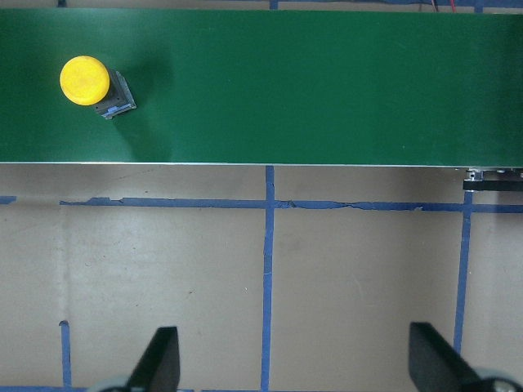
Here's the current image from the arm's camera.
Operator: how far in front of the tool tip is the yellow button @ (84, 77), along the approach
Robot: Along where the gripper points, the separation between its tips and the yellow button @ (84, 77) is 16.8 centimetres.
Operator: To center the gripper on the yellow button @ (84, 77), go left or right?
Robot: In the photo, the yellow button @ (84, 77) is found to the left of the gripper.
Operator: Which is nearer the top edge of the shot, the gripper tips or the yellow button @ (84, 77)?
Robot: The yellow button @ (84, 77) is nearer the top of the shot than the gripper tips.
